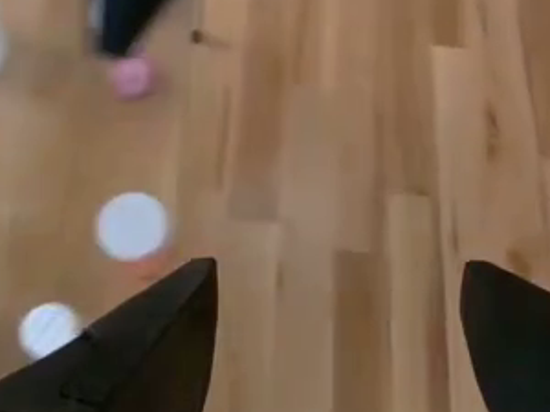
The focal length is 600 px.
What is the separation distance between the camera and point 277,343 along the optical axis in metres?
0.429

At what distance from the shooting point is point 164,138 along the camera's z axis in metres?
0.306

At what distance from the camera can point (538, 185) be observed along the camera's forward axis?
49.1 cm

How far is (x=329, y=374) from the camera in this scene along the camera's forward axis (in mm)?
427

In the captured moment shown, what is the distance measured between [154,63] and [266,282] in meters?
0.190

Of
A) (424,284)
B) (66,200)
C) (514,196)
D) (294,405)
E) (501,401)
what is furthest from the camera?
(514,196)

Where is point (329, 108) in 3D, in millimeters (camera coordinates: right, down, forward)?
(45, -80, 488)

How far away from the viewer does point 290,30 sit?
1.657 ft

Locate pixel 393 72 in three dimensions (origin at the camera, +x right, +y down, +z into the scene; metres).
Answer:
(0.102, -0.115, 0.505)

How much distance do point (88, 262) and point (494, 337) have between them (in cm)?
22.8

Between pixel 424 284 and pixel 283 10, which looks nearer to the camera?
pixel 424 284

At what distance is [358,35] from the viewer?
51.1 centimetres

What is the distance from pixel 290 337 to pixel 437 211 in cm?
15.5

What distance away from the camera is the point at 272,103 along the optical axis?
0.483m

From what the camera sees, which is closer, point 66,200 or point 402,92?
point 66,200

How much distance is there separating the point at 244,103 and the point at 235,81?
21 mm

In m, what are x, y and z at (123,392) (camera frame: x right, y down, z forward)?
(-0.016, 0.020, 0.063)

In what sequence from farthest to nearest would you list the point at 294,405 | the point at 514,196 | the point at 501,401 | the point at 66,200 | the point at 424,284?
the point at 514,196 > the point at 424,284 > the point at 294,405 > the point at 66,200 > the point at 501,401

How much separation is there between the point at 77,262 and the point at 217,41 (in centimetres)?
27.0

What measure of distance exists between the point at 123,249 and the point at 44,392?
172 millimetres

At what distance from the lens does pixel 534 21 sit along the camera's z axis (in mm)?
540

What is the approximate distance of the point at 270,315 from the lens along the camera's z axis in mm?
434
